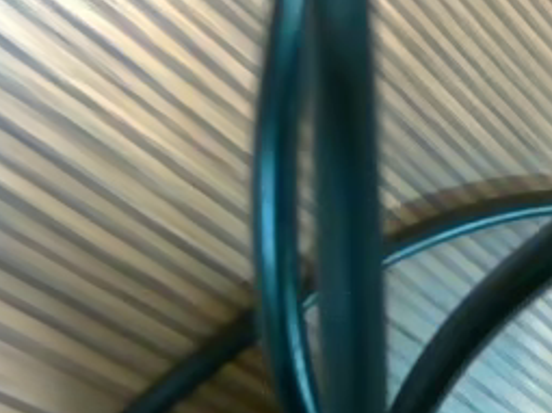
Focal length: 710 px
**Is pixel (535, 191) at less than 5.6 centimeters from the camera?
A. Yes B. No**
B.

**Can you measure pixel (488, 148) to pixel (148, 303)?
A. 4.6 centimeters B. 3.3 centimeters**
A.

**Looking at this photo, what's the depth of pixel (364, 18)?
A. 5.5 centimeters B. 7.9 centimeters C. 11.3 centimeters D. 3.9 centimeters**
B.

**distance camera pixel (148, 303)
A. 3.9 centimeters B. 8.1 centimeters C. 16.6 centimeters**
B.

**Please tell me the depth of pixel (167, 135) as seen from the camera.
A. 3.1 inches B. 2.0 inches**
A.

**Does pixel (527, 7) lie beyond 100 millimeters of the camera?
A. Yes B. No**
B.

